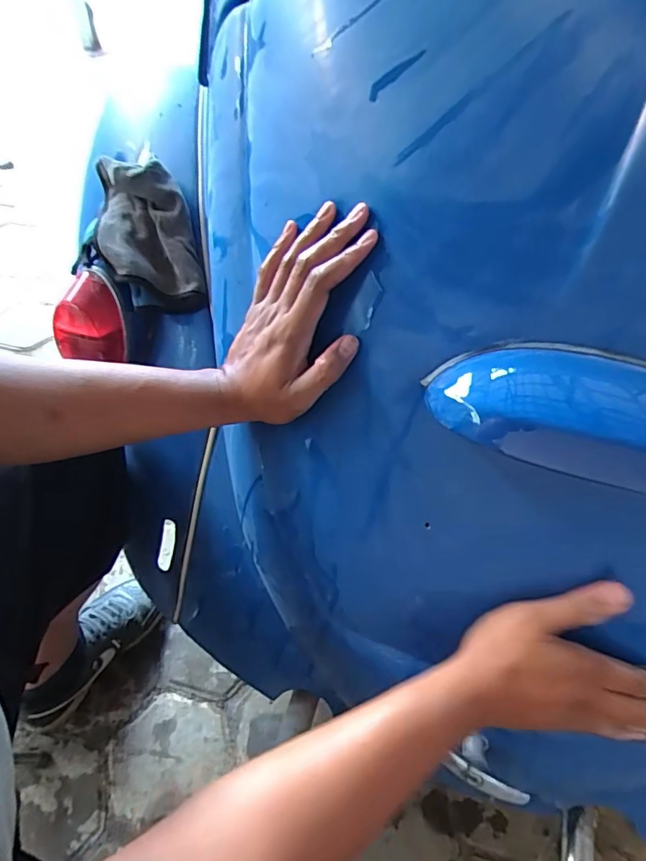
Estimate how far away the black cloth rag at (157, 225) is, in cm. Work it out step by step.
Opposite edges: (125, 162), (163, 311)
True size ≈ 18.9 cm
Apparent size = √((163 − 125)² + (311 − 162)²) = 154 px
Focal length ≈ 510 px
Depth = focal length × true size / apparent size = 510 × 18.9 / 154 = 62.6 cm
